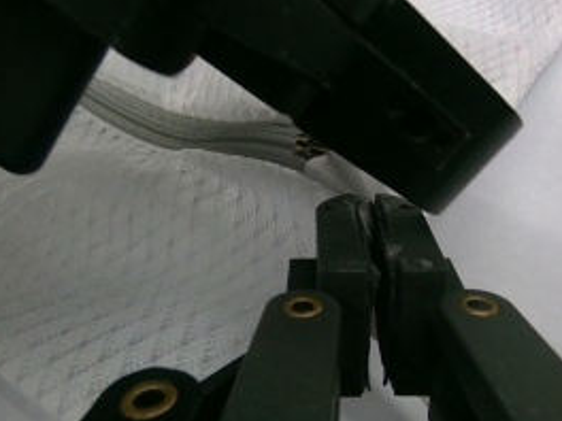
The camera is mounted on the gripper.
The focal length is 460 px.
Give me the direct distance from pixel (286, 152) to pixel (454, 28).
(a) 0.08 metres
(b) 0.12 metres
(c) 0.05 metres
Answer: (b)
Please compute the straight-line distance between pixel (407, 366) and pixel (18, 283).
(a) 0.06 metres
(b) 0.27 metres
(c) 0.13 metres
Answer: (c)
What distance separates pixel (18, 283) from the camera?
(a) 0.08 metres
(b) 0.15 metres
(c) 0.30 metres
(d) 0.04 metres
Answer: (b)
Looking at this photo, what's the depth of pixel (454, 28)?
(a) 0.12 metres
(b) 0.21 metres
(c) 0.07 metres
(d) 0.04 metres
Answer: (b)
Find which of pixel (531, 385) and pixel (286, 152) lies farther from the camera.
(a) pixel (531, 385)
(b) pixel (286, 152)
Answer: (b)
